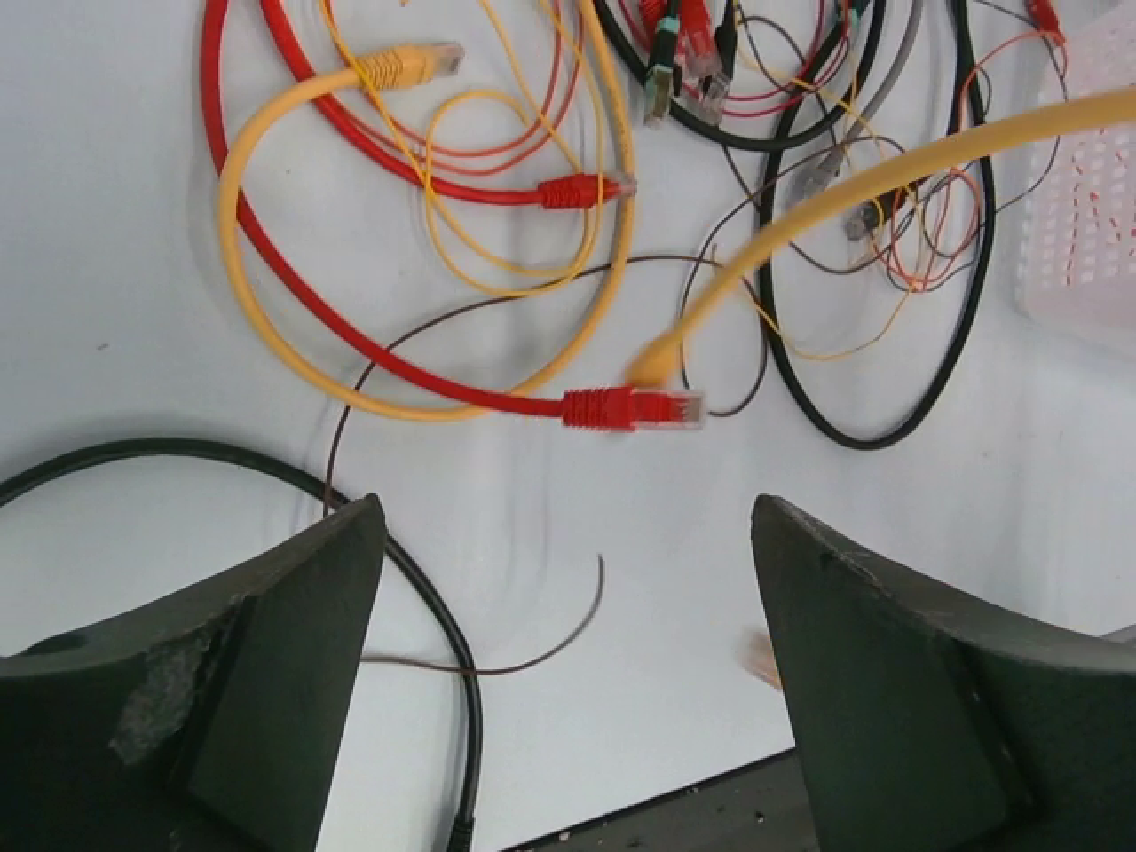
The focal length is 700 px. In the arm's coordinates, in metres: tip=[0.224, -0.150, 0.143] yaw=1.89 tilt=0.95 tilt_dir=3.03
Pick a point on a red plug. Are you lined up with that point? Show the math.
Red plug: at (577, 190)
Going straight down, the gripper lands at: (390, 464)
Offset right in the image ≈ 0.077 m
Offset up in the image ≈ 0.112 m
Image right, in the arm's axes = (cos(yaw), sin(yaw)) = (cos(1.89), sin(1.89)) = (-0.314, 0.949)
Image up, in the arm's axes = (-sin(yaw), cos(yaw)) = (-0.949, -0.314)
Move = offset right * image right + offset up * image up = 0.077 * (-0.314, 0.949) + 0.112 * (-0.949, -0.314) = (-0.130, 0.038) m
New position = tip + move = (0.224, -0.150) + (-0.130, 0.038) = (0.094, -0.112) m
Length of the move = sqrt((-0.130)^2 + 0.038^2) = 0.135 m
Lined up (within 0.02 m)? 0.135 >= 0.02, so no
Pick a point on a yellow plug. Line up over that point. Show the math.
Yellow plug: at (403, 66)
Going straight down, the gripper lands at: (390, 464)
Offset right in the image ≈ 0.002 m
Offset up in the image ≈ 0.145 m
Image right, in the arm's axes = (cos(yaw), sin(yaw)) = (cos(1.89), sin(1.89)) = (-0.314, 0.949)
Image up, in the arm's axes = (-sin(yaw), cos(yaw)) = (-0.949, -0.314)
Move = offset right * image right + offset up * image up = 0.002 * (-0.314, 0.949) + 0.145 * (-0.949, -0.314) = (-0.138, -0.044) m
New position = tip + move = (0.224, -0.150) + (-0.138, -0.044) = (0.086, -0.194) m
Length of the move = sqrt((-0.138)^2 + (-0.044)^2) = 0.145 m
Lined up to begin with (within 0.02 m)? 0.145 >= 0.02, so no
